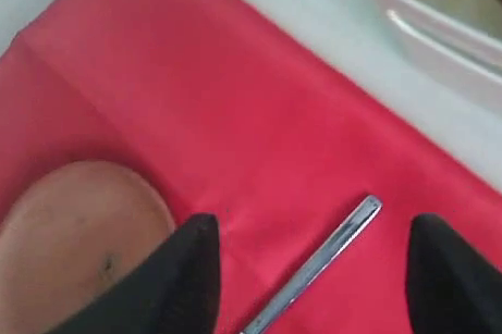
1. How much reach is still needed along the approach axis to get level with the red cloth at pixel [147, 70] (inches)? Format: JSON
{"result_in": 10.2}
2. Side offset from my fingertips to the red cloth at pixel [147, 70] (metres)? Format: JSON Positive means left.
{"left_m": 0.112}
